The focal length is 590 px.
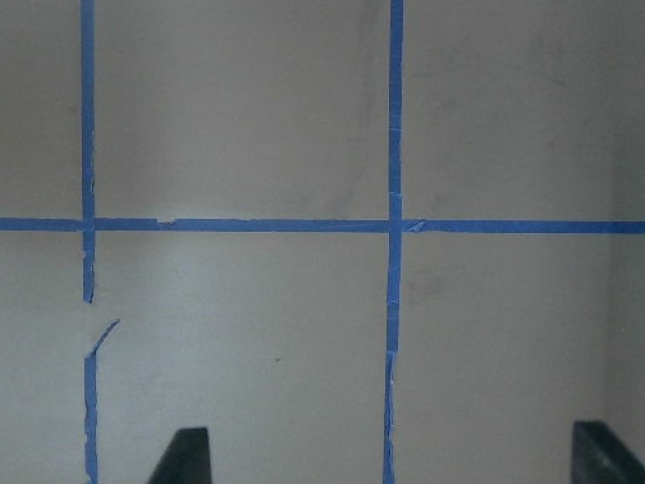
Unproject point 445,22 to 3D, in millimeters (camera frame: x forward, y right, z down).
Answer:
(457, 97, -173)

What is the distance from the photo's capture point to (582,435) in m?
0.14

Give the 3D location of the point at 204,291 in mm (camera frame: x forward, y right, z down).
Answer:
(486, -96, 40)

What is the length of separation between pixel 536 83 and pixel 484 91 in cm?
4.2

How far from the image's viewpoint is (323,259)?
480mm

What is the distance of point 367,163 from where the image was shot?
47.1 centimetres

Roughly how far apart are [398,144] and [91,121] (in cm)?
24.6

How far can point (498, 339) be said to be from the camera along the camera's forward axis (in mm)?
480

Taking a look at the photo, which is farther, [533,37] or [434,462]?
[434,462]

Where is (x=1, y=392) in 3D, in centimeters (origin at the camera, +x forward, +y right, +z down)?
(50.1, -26.3, 12.3)

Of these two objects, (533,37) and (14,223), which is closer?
(533,37)

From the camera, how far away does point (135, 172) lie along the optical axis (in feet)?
1.57

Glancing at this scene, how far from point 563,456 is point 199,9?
0.47 meters

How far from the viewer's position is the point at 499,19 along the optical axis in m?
0.46

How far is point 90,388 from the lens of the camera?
1.634 feet

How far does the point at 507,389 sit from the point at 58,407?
369mm

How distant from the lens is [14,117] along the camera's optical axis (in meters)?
0.48

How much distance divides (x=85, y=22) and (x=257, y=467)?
15.17 inches

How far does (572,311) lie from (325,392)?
0.21 meters

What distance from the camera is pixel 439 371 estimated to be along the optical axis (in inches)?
19.09
